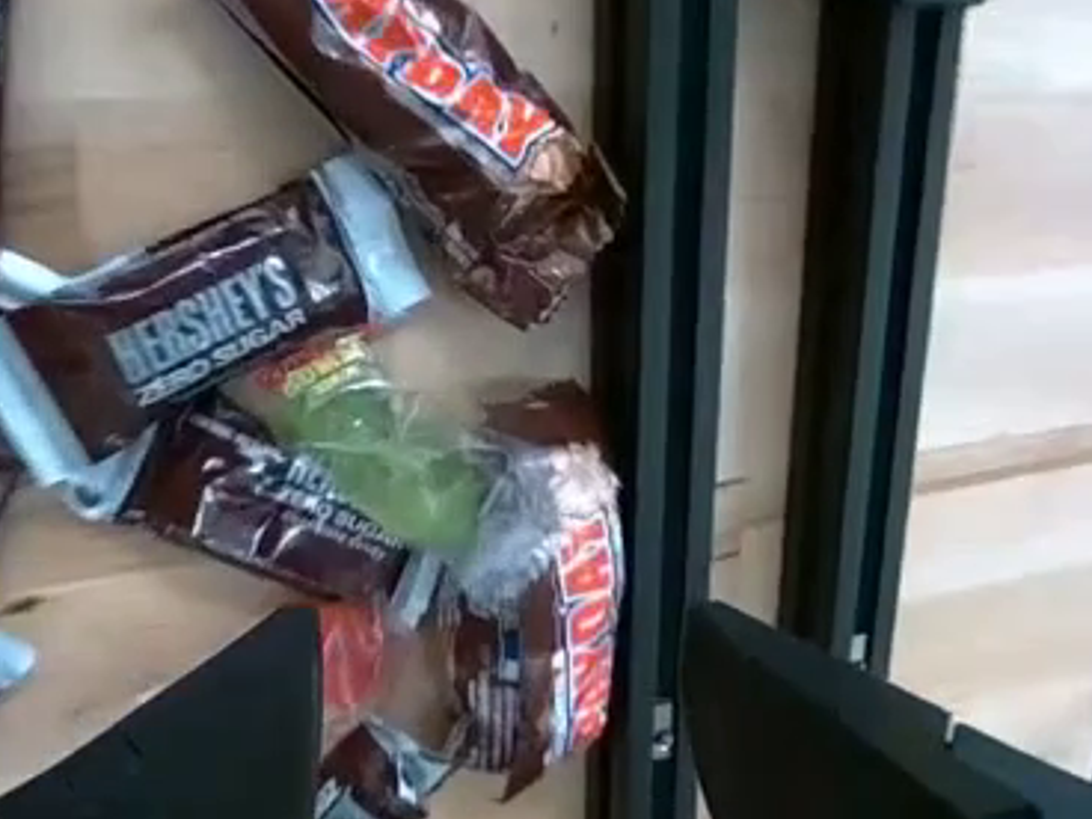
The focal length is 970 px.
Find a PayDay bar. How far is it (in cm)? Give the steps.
Location: (413, 69)
Opposite edges: (354, 137), (486, 21)
Size in pixels = sqrt((486 - 354)^2 + (137 - 21)^2) = 176 px
Actual size: about 3.2 cm
Depth = focal length * actual size / size in pixels = 970 * 3.2 / 176 = 17.6 cm
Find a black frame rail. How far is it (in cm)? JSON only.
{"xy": [648, 390], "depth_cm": 19.5}
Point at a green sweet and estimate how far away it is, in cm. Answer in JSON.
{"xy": [384, 464], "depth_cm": 18.1}
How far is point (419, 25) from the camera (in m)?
0.162
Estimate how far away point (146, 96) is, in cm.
16.5
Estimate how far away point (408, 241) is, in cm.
18.7
